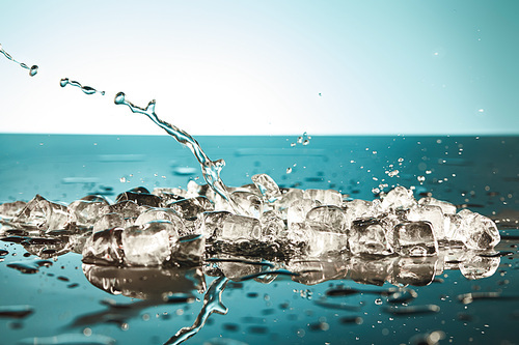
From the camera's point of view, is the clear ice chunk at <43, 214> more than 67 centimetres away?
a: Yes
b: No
b
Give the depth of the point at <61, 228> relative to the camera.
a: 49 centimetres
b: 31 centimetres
a
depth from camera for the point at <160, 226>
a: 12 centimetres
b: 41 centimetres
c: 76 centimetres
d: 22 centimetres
b
